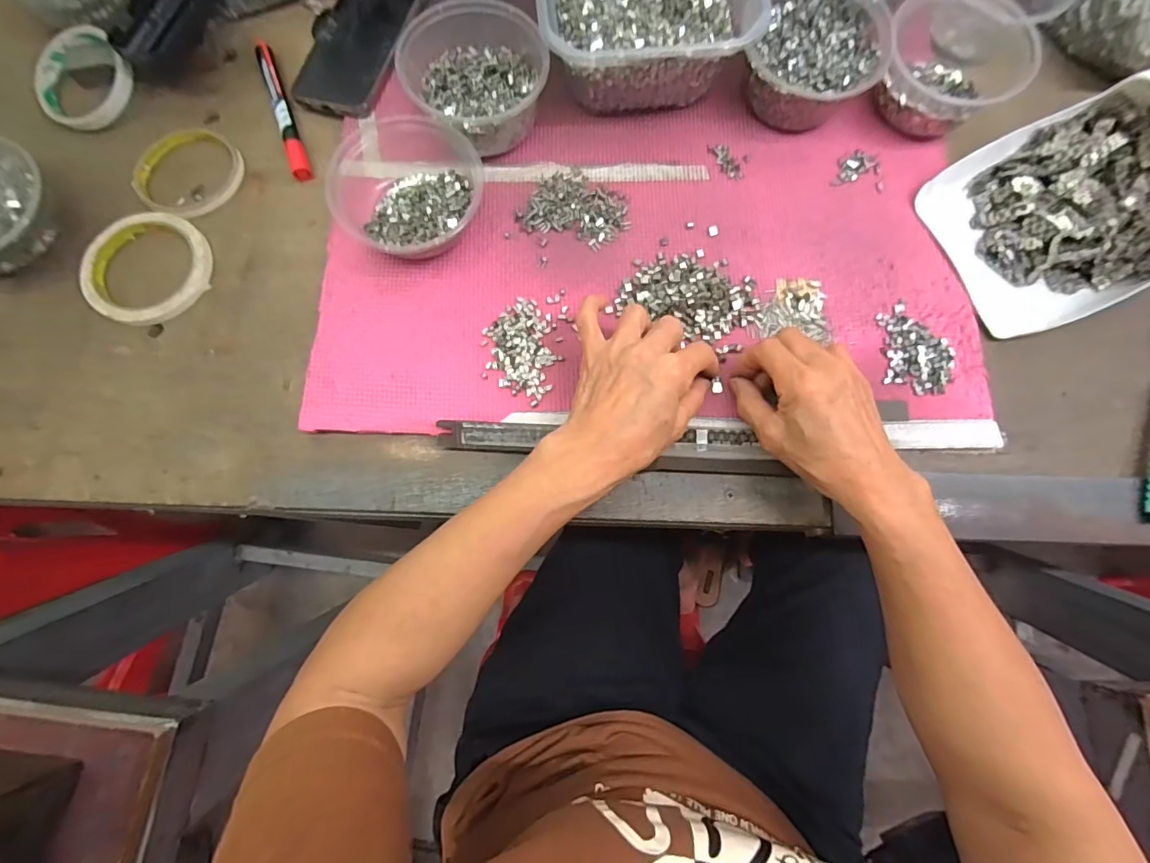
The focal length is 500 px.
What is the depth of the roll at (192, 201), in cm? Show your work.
Edge pixels: (131, 176), (245, 176)
Actual size across the view ≈ 9.8 cm
Apparent size = 245 − 131 = 114 px
Depth = focal length × actual size / apparent size = 500 × 9.8 / 114 = 43.0 cm
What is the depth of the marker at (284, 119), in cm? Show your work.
Edge pixels: (262, 40), (304, 182)
Actual size across the view ≈ 13.1 cm
Apparent size = √((304 − 262)² + (182 − 40)²) = 148 px
Depth = focal length × actual size / apparent size = 500 × 13.1 / 148 = 44.3 cm
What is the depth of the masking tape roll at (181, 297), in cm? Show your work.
Edge pixels: (78, 270), (214, 270)
Actual size across the view ≈ 11.1 cm
Apparent size = 214 − 78 = 136 px
Depth = focal length × actual size / apparent size = 500 × 11.1 / 136 = 40.8 cm
